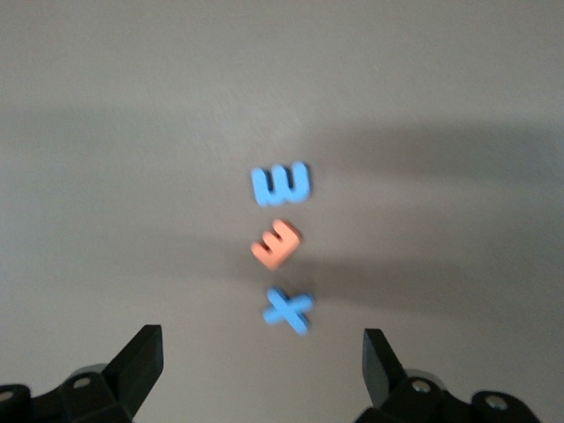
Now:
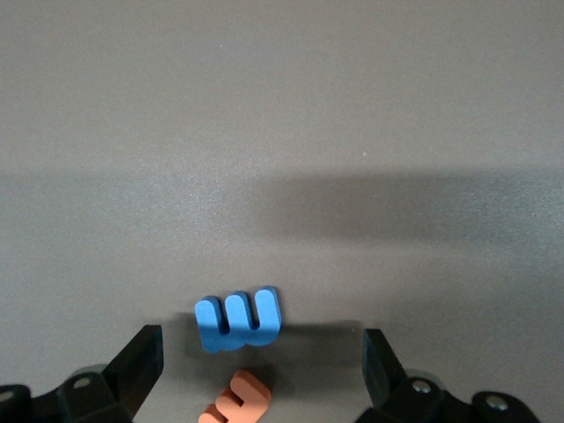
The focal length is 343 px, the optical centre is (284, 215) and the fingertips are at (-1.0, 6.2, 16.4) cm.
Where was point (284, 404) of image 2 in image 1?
[323, 302]
